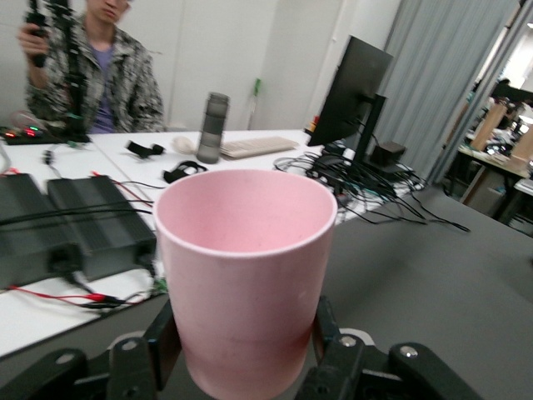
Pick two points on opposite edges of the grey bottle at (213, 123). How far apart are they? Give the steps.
Physical size ≈ 21.8 cm
Opposite edges: (206, 163), (220, 93)
Apparent size = √((220 − 206)² + (163 − 93)²) = 71 px
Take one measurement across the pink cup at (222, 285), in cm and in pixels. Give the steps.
Physical size ≈ 5.3 cm
Opposite edges: (168, 285), (321, 285)
Apparent size = 321 − 168 = 153 px
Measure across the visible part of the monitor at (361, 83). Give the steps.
Physical size ≈ 29.9 cm
Opposite edges: (340, 138), (375, 48)
Apparent size = √((375 − 340)² + (138 − 48)²) = 97 px
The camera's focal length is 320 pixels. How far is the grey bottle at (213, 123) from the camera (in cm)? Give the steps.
Depth = focal length × physical size ÷ apparent size = 320 × 21.8 ÷ 71 = 98.3 cm
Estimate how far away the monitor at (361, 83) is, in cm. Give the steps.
Depth = focal length × physical size ÷ apparent size = 320 × 29.9 ÷ 97 = 98.6 cm
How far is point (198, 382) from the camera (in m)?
0.129
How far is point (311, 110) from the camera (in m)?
2.427
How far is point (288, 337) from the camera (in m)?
0.114
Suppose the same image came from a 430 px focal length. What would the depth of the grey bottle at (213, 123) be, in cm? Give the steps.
Depth = focal length × physical size ÷ apparent size = 430 × 21.8 ÷ 71 = 132.0 cm
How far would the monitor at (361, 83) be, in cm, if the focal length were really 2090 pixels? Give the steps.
Depth = focal length × physical size ÷ apparent size = 2090 × 29.9 ÷ 97 = 644.2 cm
